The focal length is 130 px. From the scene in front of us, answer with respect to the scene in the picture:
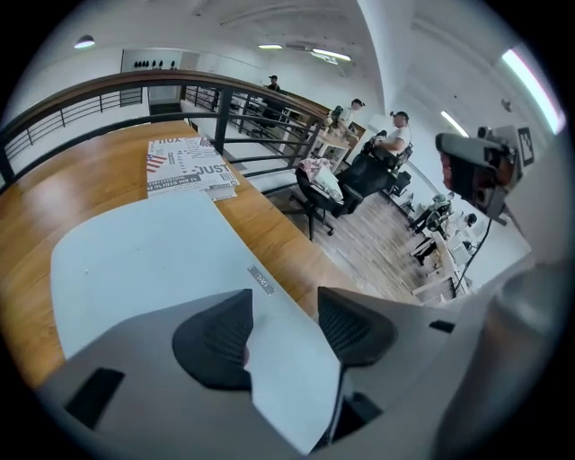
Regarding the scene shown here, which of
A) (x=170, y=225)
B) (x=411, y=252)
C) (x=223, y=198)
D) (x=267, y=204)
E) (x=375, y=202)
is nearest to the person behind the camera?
(x=170, y=225)

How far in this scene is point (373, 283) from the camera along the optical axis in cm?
135.3

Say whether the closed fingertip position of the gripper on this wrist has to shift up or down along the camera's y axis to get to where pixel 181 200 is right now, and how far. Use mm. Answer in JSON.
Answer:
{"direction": "up", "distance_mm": 88}

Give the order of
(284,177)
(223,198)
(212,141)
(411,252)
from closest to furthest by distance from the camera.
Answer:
(223,198), (212,141), (284,177), (411,252)

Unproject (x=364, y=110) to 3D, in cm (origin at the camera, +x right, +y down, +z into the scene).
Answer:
(267.4, -390.7, 339.5)

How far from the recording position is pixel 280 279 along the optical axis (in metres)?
0.213

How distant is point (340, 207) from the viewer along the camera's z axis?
113.6 centimetres

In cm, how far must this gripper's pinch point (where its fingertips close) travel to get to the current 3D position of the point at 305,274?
13.6

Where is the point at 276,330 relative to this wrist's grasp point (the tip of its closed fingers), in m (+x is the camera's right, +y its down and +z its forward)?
(-0.018, 0.053, 0.006)

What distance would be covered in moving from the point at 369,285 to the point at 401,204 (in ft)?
13.385

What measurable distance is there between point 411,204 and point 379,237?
303.4cm

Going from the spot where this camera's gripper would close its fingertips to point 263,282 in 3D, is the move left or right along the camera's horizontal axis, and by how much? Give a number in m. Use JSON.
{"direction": "left", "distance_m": 0.033}

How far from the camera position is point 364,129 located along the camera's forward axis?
3.716 metres

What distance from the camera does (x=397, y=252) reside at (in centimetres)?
199.6

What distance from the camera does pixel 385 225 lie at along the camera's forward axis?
8.275ft

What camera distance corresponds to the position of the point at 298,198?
5.531 feet

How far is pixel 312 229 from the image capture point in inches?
54.17

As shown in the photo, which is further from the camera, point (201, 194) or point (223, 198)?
point (223, 198)

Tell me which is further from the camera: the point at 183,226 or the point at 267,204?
the point at 267,204

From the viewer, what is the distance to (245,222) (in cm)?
25.8

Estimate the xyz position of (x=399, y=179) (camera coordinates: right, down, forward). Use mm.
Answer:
(3562, -1446, 3391)

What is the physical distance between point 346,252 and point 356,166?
0.981m

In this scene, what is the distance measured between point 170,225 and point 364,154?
1.707 metres

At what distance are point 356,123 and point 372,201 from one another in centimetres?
308.4

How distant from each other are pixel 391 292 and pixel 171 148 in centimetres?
222.1

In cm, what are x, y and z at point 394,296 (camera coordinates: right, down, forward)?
(138.9, 90.7, 133.1)

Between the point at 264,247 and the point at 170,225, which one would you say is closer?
the point at 170,225
